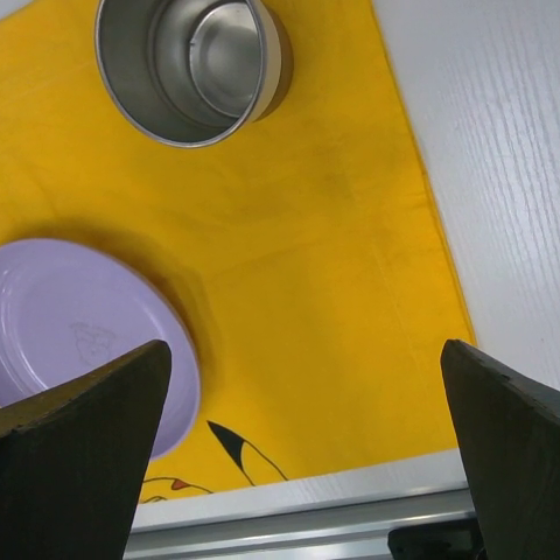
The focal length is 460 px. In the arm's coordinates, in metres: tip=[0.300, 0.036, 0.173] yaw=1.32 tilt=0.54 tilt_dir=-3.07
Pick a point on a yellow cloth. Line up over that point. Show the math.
Yellow cloth: pixel (288, 236)
Going straight down, the gripper lands at: (353, 231)
Offset right in the image: about -0.042 m
Offset up in the image: about -0.007 m
Image right, in the arm's axes = (cos(yaw), sin(yaw)) = (cos(1.32), sin(1.32)) = (0.248, 0.969)
Image up, in the arm's axes = (-sin(yaw), cos(yaw)) = (-0.969, 0.248)
Move = offset right * image right + offset up * image up = -0.042 * (0.248, 0.969) + (-0.007) * (-0.969, 0.248) = (-0.004, -0.042) m
New position = tip + move = (0.300, 0.036) + (-0.004, -0.042) = (0.296, -0.006) m
Length of the move = sqrt((-0.004)^2 + (-0.042)^2) = 0.042 m
Lined up before the move (within 0.02 m)? 0.042 >= 0.02, so no
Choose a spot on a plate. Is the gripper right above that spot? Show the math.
Plate: pixel (53, 308)
Going straight down, the gripper lands at: (353, 231)
Offset right in the image: about -0.231 m
Offset up in the image: about -0.075 m
Image right, in the arm's axes = (cos(yaw), sin(yaw)) = (cos(1.32), sin(1.32)) = (0.248, 0.969)
Image up, in the arm's axes = (-sin(yaw), cos(yaw)) = (-0.969, 0.248)
Move = offset right * image right + offset up * image up = -0.231 * (0.248, 0.969) + (-0.075) * (-0.969, 0.248) = (0.015, -0.242) m
New position = tip + move = (0.300, 0.036) + (0.015, -0.242) = (0.315, -0.206) m
Length of the move = sqrt(0.015^2 + (-0.242)^2) = 0.242 m
Lined up (within 0.02 m)? 0.242 >= 0.02, so no
